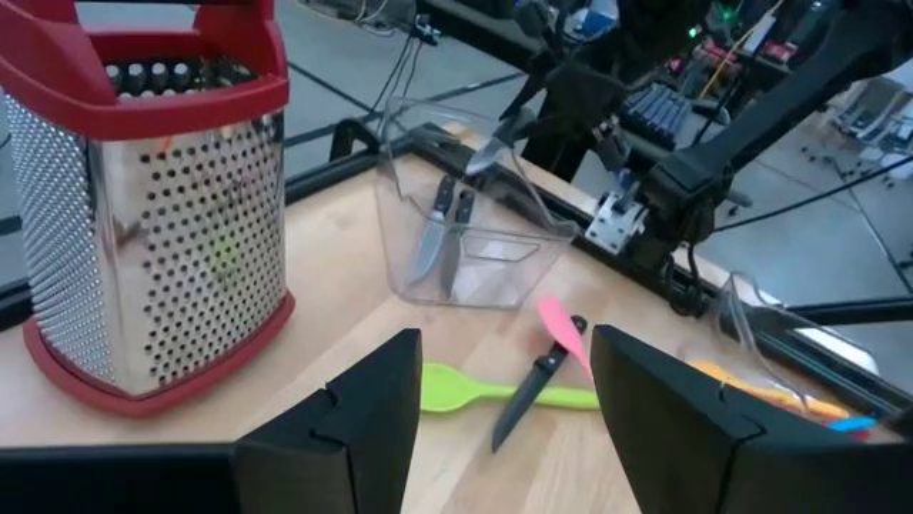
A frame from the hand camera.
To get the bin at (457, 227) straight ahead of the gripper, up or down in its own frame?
down

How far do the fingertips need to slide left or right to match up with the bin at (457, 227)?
0.5 in left

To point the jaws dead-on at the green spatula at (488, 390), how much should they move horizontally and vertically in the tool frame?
0.5 in right / 6.7 in down

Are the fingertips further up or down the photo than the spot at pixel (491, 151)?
down

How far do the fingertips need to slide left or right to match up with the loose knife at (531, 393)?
1.9 in right

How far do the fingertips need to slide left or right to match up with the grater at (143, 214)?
6.3 in left

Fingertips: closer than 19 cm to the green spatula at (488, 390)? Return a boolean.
false

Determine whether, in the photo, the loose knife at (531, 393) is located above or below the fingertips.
below

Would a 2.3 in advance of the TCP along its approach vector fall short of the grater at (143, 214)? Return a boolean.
true

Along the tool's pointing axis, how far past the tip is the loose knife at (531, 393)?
about 8.9 in

